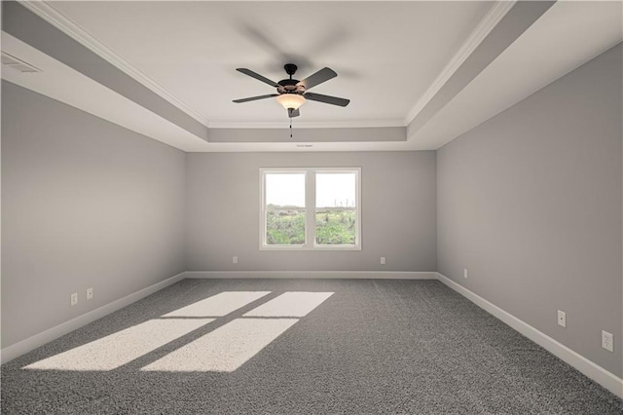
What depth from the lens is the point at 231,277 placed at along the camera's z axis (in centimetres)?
569

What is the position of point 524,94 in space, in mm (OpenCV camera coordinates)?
(1994, -1054, 2988)

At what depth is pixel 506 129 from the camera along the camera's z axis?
339 centimetres

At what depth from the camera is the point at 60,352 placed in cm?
277

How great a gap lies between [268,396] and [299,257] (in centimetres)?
367

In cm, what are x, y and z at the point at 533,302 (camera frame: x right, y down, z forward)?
(207, 88, 297)

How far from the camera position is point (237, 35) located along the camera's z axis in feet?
8.27

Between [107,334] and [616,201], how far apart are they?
4.37 meters

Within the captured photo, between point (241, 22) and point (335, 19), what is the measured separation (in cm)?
69

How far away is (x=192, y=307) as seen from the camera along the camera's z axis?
13.2 ft

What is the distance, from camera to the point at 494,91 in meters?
2.88

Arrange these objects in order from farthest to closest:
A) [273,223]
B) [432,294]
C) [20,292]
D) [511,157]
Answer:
[273,223] > [432,294] > [511,157] > [20,292]

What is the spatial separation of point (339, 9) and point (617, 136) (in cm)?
204

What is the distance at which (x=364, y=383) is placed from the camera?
2.26 m

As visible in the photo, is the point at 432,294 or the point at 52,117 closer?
the point at 52,117

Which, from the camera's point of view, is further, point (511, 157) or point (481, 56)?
point (511, 157)

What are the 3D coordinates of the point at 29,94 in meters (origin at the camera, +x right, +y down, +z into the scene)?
(-2.50, -1.00, 2.82)

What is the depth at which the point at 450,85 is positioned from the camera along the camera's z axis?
3.13 metres

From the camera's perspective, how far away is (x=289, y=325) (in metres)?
3.38

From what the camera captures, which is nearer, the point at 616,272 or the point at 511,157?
the point at 616,272

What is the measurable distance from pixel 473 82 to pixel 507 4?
0.71 metres

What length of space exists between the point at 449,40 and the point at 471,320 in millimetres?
2813

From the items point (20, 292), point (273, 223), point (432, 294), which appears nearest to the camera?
point (20, 292)
